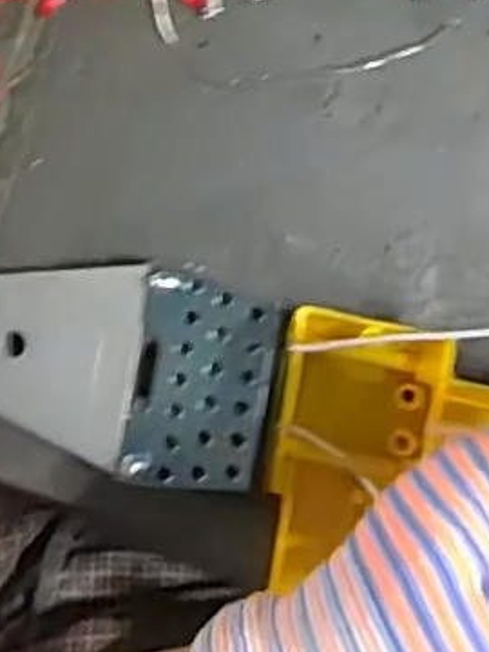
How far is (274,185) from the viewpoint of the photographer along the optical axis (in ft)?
1.14

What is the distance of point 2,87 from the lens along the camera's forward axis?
34.1 centimetres

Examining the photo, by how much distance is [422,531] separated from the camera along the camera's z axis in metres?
0.23

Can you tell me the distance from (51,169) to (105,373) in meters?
0.07

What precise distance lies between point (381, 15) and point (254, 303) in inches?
4.38

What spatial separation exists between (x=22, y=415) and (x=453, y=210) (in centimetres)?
16.1

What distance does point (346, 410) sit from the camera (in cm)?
34.3

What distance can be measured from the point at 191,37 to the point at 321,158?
0.06 m

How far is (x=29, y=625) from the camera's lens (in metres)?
0.49

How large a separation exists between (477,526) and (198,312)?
12.1 cm

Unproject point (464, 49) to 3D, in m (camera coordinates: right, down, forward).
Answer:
(0.075, -0.095, 0.347)

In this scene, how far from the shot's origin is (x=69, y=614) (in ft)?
1.60

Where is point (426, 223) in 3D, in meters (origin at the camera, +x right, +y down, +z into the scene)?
(0.062, -0.035, 0.352)

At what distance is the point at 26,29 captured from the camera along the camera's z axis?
0.34 m

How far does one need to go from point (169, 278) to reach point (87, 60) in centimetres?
8.4

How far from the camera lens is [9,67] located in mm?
341

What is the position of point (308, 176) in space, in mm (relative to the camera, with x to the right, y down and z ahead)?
(22, -52, 349)

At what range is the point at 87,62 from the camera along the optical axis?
13.42 inches
